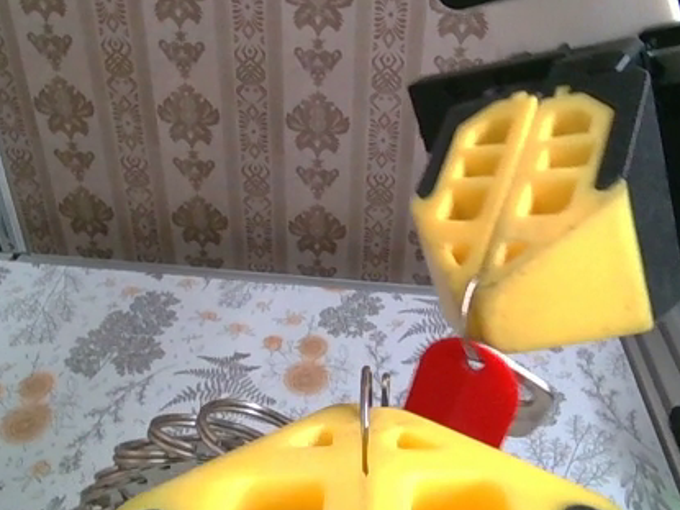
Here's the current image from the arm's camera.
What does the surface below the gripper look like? Pale, with a floral and leaf pattern
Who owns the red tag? Can't tell from the photo
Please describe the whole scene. Yellow gripper fingers with a black mount reach over a pale surface printed with flowers and leaves. A red tag and a silver metal piece hang from a ring by the gripper, and a group of metal loops lies to the left. Behind them is a wall with beige and brown patterned wallpaper.
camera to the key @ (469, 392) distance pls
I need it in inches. 5.0
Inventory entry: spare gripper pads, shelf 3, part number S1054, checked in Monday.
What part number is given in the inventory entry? The part number is S1054.
